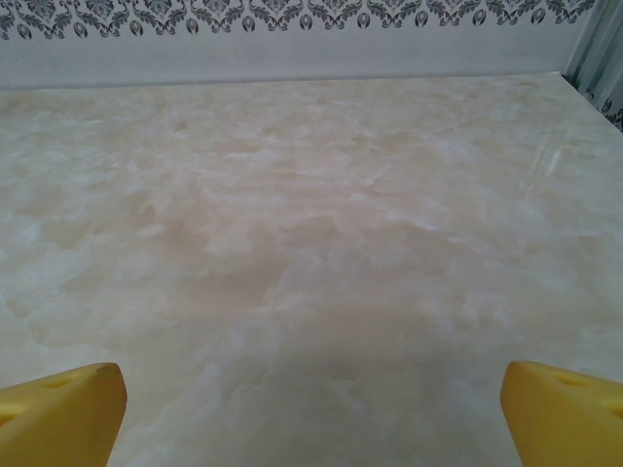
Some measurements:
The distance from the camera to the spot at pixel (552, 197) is 259 millimetres.
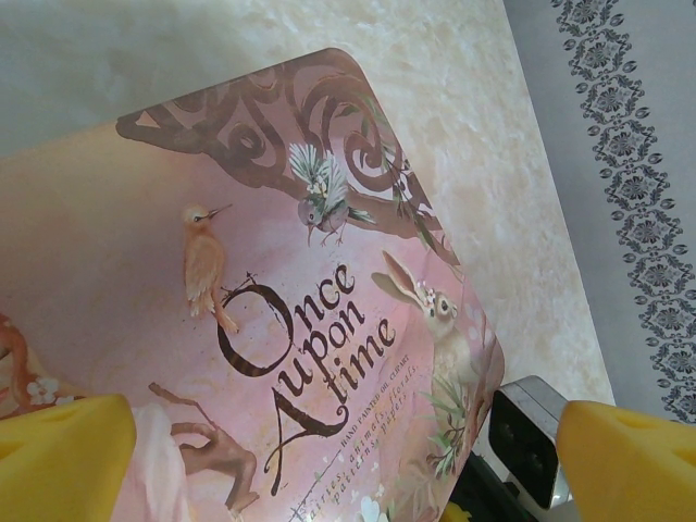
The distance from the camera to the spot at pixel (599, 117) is 562 millimetres.
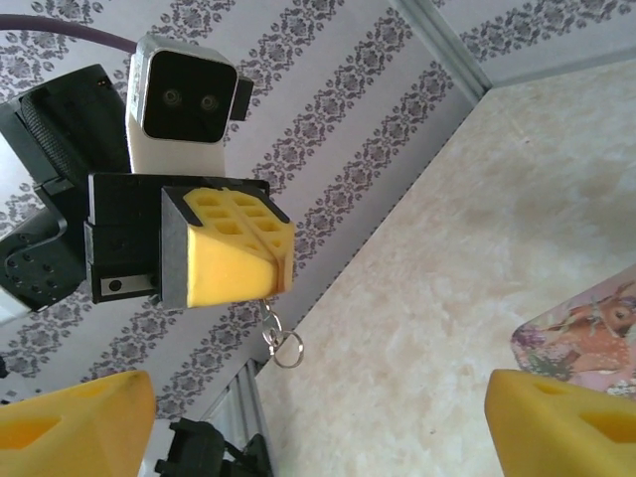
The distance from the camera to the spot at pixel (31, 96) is 216 millimetres.
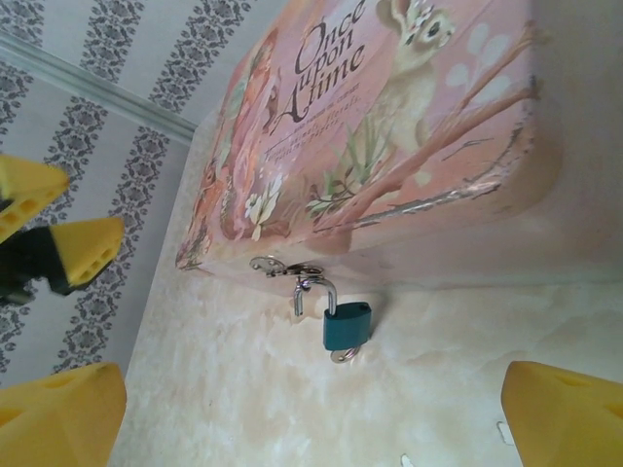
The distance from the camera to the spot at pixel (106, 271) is 736 millimetres.
